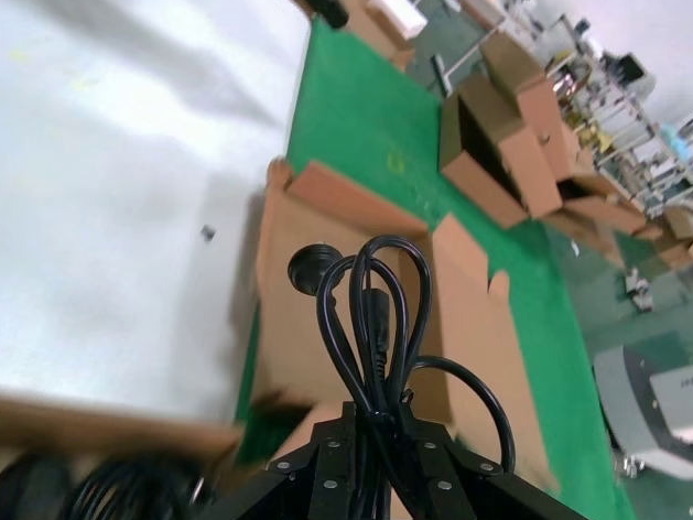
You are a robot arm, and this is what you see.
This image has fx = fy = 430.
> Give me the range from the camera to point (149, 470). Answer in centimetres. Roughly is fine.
24 cm
